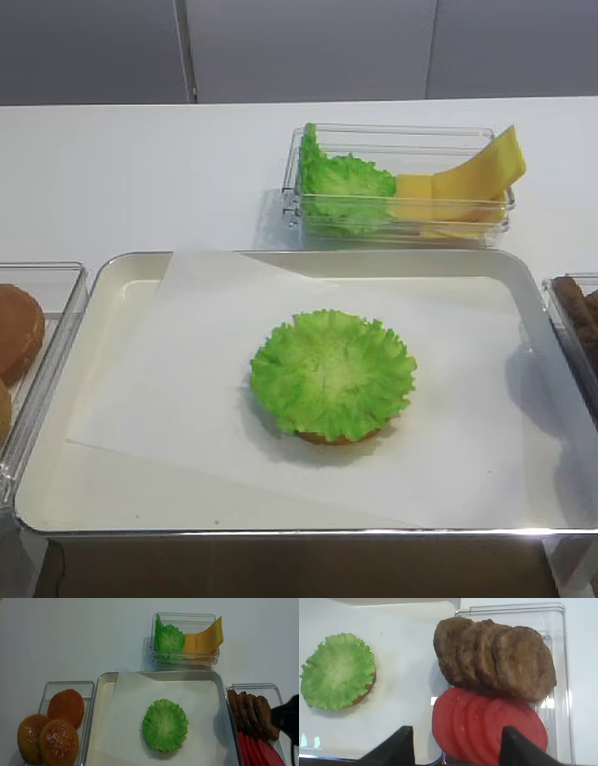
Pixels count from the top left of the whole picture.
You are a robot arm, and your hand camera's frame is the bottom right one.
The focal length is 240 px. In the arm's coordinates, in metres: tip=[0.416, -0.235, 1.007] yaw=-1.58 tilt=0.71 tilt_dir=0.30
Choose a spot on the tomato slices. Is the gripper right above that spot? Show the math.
Tomato slices: at (488, 732)
Where the gripper would land: (490, 755)
Gap right in the picture ~ 0.000 m
Gap up in the picture ~ 0.024 m
Picture right, in the arm's axes = (cos(yaw), sin(yaw)) = (cos(-1.58), sin(-1.58)) = (-0.009, -1.000)
Picture up, in the arm's axes = (-sin(yaw), cos(yaw)) = (1.000, -0.009)
Move = gap right * picture right + gap up * picture up = 0.000 * (-0.009, -1.000) + 0.024 * (1.000, -0.009) = (0.024, 0.000) m
Target = tip + move = (0.416, -0.235) + (0.024, 0.000) = (0.440, -0.235) m
Distance to move = sqrt(0.024**2 + 0.000**2) = 0.024 m
Lined up (within 0.02 m)? 0.024 >= 0.02, so no
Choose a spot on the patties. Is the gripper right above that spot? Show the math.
Patties: at (498, 659)
Where the gripper would land: (490, 755)
Gap right in the picture ~ 0.015 m
Gap up in the picture ~ 0.100 m
Picture right, in the arm's axes = (cos(yaw), sin(yaw)) = (cos(-1.58), sin(-1.58)) = (-0.009, -1.000)
Picture up, in the arm's axes = (-sin(yaw), cos(yaw)) = (1.000, -0.009)
Move = gap right * picture right + gap up * picture up = 0.015 * (-0.009, -1.000) + 0.100 * (1.000, -0.009) = (0.100, -0.016) m
Target = tip + move = (0.416, -0.235) + (0.100, -0.016) = (0.516, -0.251) m
Distance to move = sqrt(0.100**2 + (-0.016)**2) = 0.101 m
Lined up (within 0.02 m)? 0.101 >= 0.02, so no
